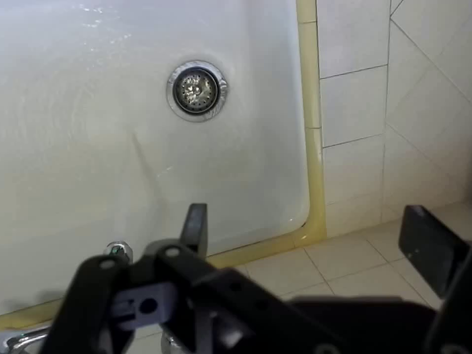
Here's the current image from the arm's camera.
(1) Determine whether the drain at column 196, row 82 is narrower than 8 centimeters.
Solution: No.
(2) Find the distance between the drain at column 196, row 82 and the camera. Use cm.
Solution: 66.2 centimeters.
